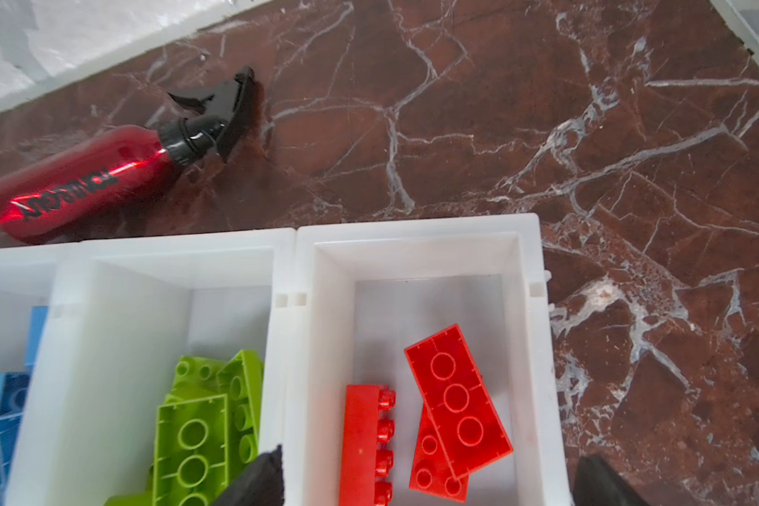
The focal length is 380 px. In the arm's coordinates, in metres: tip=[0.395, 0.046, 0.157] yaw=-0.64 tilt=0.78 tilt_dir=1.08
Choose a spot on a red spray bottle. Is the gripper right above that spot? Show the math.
Red spray bottle: pixel (95, 176)
Where the gripper would land: (447, 426)
Offset right in the image ≈ -0.238 m
Offset up in the image ≈ 0.147 m
Image right, in the arm's axes = (cos(yaw), sin(yaw)) = (cos(-0.64), sin(-0.64)) = (0.802, -0.597)
Image up, in the arm's axes = (-sin(yaw), cos(yaw)) = (0.597, 0.802)
Move = offset right × image right + offset up × image up = -0.238 × (0.802, -0.597) + 0.147 × (0.597, 0.802) = (-0.103, 0.260) m
Target = tip + move = (0.395, 0.046) + (-0.103, 0.260) = (0.292, 0.306) m
Length of the move = √((-0.103)² + 0.260²) = 0.280 m
Lined up (within 0.02 m)? 0.280 ≥ 0.02, so no
